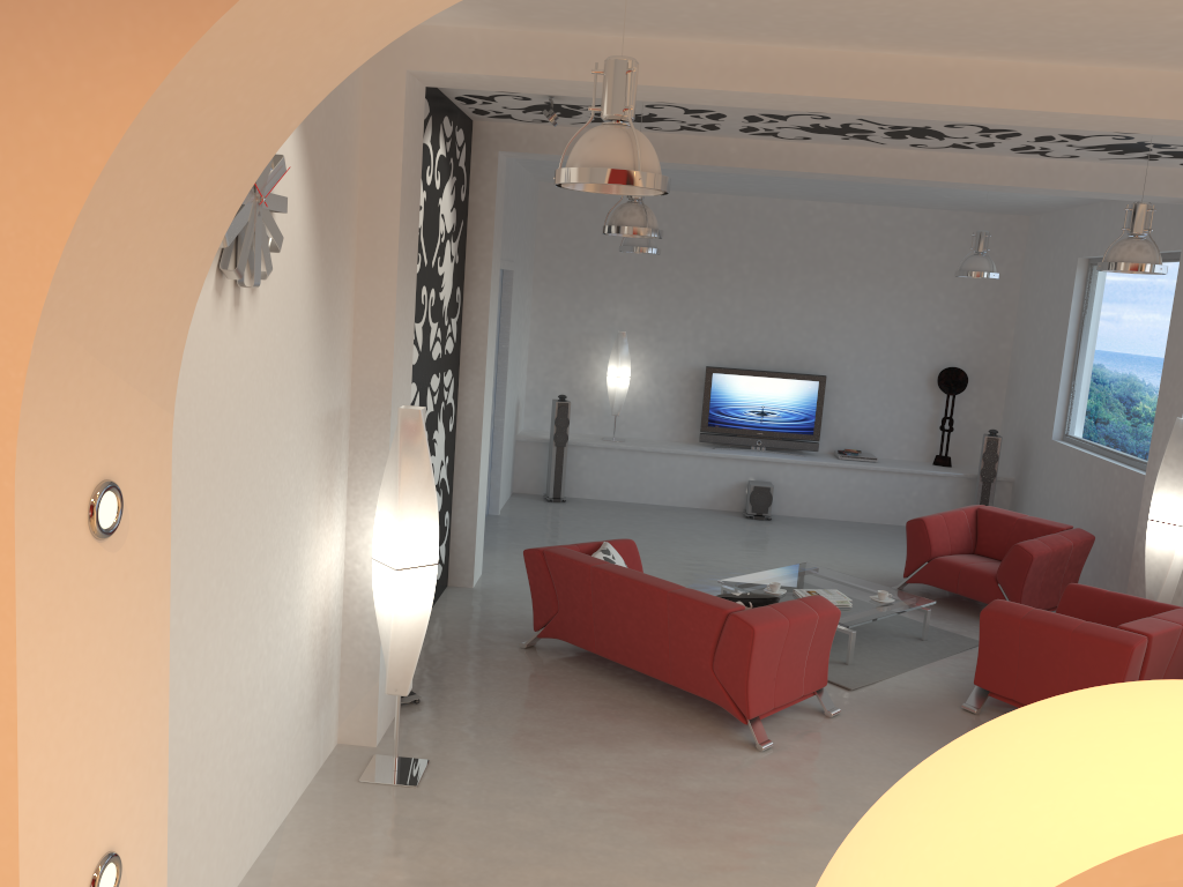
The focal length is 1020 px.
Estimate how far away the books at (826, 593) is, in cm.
732.1
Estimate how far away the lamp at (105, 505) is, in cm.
177.1
